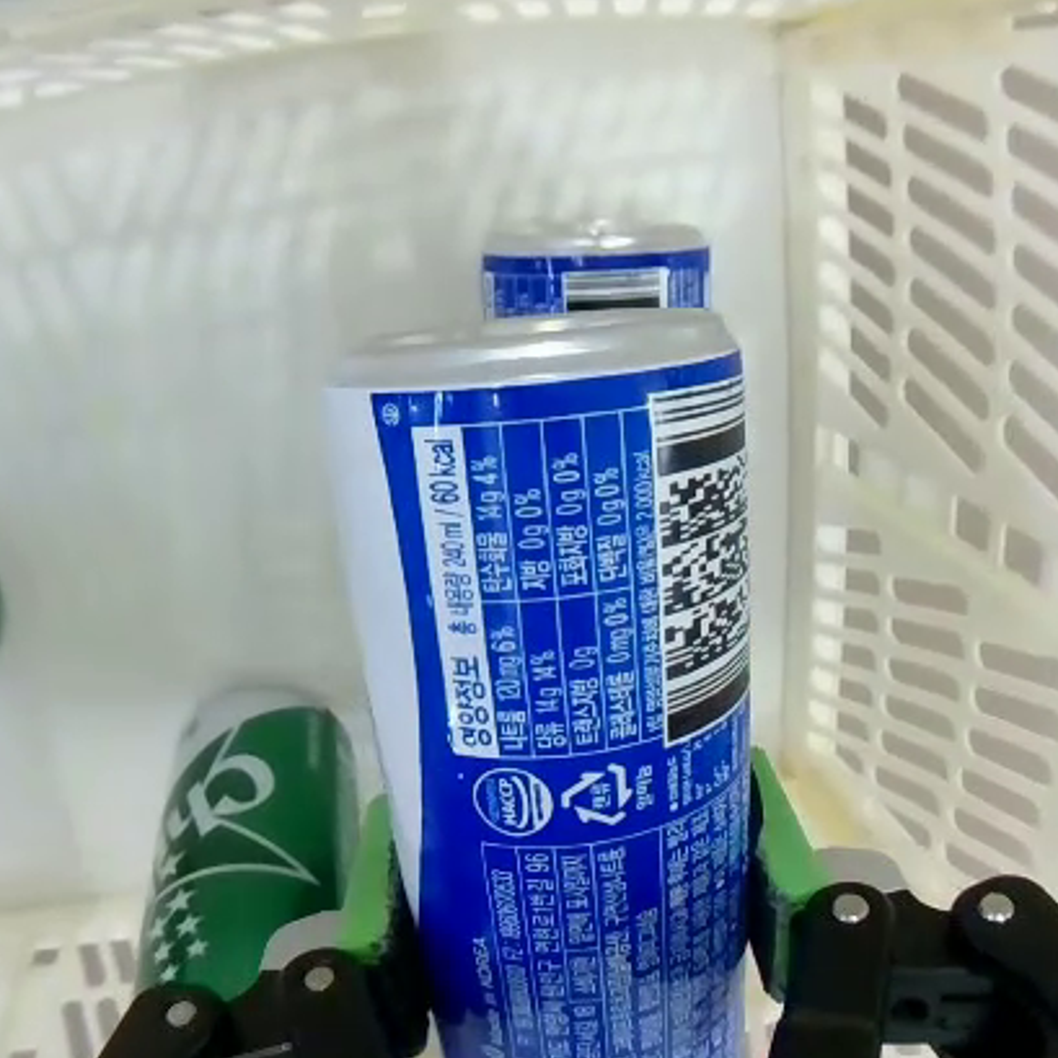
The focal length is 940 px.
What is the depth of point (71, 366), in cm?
21.5
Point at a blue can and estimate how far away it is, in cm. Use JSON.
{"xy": [541, 270], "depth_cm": 18.6}
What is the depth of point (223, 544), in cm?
24.2
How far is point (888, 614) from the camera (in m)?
0.233
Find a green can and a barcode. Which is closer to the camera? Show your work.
Green can: at (254, 852), depth ≈ 19.9 cm
Barcode: at (697, 425), depth ≈ 10.0 cm
Depths: 10.0 < 19.9
Closer to the camera: barcode
